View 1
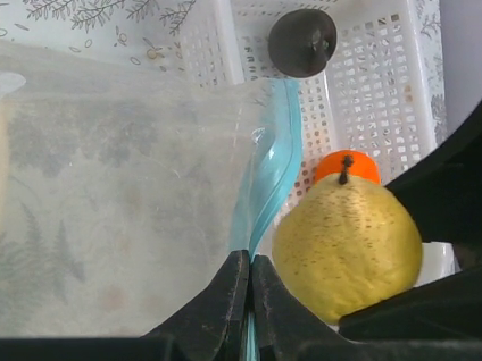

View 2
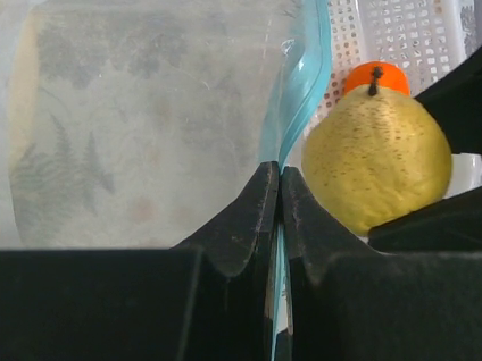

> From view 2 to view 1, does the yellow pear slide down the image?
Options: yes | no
yes
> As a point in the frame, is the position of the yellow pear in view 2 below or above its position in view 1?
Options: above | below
above
